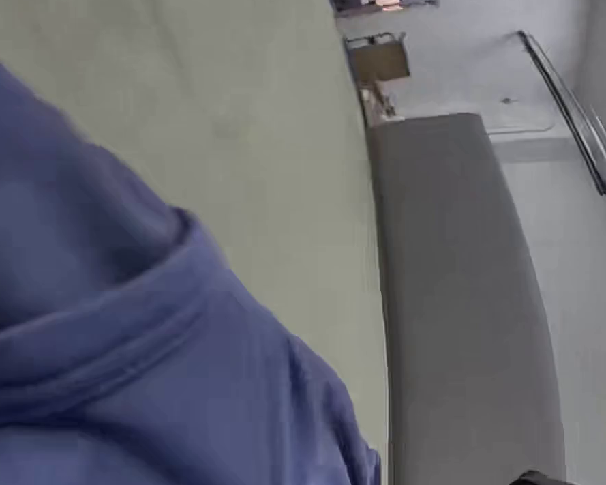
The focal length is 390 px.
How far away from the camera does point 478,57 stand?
7.034 m

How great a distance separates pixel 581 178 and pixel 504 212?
8080mm

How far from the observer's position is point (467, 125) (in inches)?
58.19

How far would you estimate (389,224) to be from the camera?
131.4 cm

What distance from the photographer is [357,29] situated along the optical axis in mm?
6855

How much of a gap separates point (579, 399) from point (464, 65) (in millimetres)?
6688

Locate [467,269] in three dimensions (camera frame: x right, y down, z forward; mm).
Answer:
(514, 75, 1144)

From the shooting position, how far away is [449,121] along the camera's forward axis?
1515 mm

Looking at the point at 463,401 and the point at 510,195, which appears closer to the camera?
the point at 463,401

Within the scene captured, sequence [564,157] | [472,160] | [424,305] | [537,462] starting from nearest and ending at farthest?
[537,462]
[424,305]
[472,160]
[564,157]

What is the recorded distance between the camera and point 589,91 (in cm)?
654.8

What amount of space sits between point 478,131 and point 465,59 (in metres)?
7.125

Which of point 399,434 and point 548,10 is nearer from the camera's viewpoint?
point 399,434

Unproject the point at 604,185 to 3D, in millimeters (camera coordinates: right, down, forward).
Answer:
(4240, -937, 4419)

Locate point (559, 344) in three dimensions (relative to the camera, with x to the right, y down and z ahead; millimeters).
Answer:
(4531, 1631, 5707)

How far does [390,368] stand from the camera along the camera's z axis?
104.8 cm

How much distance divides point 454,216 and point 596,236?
7.399 m

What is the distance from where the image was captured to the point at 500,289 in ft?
3.537

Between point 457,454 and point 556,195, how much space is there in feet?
26.413

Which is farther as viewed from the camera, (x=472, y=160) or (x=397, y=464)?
(x=472, y=160)

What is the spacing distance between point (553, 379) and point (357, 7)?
7.349m

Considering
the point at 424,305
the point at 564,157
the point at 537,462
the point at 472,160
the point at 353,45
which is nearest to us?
the point at 537,462

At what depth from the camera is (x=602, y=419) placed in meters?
4.815
